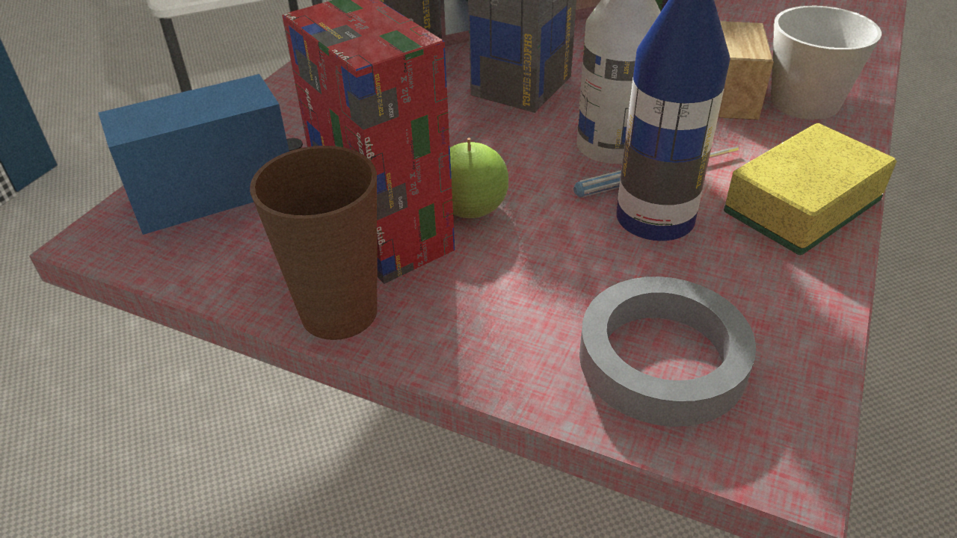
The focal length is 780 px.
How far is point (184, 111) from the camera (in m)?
0.594
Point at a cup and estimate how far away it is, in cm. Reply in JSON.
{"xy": [815, 68], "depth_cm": 68.2}
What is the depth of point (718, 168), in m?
0.666
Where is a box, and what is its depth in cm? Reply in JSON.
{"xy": [381, 116], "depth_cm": 48.1}
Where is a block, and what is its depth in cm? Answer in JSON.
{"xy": [194, 149], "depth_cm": 59.0}
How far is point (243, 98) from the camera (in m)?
0.608
